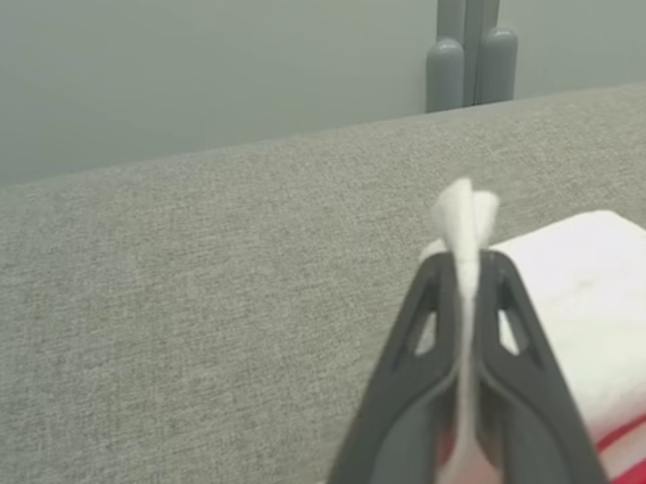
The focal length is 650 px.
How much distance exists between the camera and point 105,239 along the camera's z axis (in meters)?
0.25

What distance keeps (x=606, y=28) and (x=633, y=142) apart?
410 millimetres

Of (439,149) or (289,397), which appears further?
(439,149)

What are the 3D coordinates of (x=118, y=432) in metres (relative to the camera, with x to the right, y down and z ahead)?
(-0.054, 0.052, 0.189)

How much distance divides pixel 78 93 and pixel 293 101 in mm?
174

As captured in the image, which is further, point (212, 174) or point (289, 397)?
point (212, 174)

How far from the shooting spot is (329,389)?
0.19 meters

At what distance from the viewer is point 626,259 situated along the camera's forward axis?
172mm

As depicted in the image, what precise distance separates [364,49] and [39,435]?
471mm

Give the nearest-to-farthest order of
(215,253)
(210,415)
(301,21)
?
(210,415) < (215,253) < (301,21)

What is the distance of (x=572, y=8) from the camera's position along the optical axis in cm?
58.4

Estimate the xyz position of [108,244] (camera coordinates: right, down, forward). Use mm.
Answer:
(-74, 1, 248)

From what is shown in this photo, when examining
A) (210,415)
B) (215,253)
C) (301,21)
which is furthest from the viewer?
(301,21)

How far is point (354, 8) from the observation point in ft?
1.84

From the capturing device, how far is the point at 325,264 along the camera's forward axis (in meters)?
0.23

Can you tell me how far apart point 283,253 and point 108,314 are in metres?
0.06

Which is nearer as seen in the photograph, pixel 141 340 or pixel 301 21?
pixel 141 340

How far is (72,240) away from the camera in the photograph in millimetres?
251

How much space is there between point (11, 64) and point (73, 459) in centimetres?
42.5

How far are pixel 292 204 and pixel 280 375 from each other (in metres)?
0.08

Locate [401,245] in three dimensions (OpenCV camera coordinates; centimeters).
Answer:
(2.9, 0.1, 23.2)

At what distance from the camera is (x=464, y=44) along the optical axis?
0.59 meters

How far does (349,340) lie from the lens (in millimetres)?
203
